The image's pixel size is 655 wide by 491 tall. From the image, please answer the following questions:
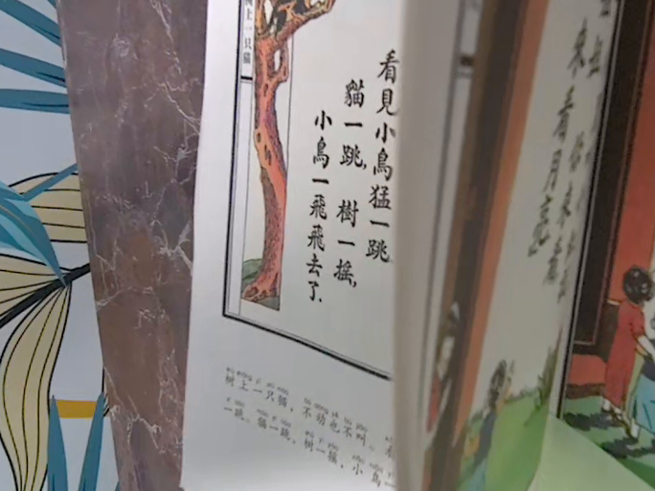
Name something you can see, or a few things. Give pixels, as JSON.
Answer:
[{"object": "lifted page", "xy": [427, 102]}]

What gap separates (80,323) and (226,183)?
0.433m

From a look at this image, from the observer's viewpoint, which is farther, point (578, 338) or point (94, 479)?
point (94, 479)

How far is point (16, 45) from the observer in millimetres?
652

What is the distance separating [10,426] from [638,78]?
644 mm

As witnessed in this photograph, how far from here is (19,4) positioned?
0.654 m

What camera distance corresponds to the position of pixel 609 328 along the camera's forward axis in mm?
177

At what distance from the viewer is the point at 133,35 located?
47.5cm

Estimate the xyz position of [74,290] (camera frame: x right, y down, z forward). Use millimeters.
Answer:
(-245, 40, 681)

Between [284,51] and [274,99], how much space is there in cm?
2.0

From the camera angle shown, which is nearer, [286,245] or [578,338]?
[578,338]

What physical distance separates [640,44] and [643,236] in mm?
48

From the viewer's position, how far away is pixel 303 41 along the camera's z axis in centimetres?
26.0

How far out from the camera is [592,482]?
0.622 feet

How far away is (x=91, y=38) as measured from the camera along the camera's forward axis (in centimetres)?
54.8

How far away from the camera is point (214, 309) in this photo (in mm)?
330

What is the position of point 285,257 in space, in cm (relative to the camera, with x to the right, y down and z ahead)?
(-1.6, 0.4, 28.7)
